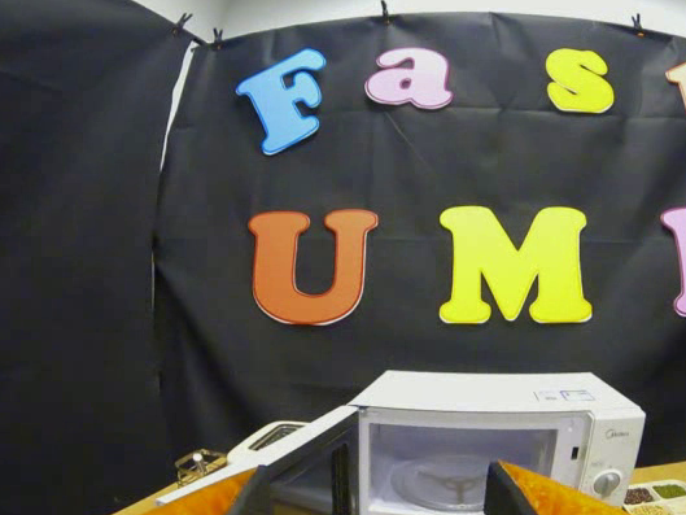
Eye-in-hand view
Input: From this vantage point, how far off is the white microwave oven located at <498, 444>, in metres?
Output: roughly 0.506 m
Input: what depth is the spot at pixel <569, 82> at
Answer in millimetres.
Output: roughly 868 mm
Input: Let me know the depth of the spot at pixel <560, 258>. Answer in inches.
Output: roughly 31.5 in
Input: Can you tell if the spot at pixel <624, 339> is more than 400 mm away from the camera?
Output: yes
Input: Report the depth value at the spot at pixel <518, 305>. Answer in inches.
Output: roughly 31.7 in
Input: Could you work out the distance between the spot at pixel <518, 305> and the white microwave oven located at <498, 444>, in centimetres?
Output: roughly 38.5 cm
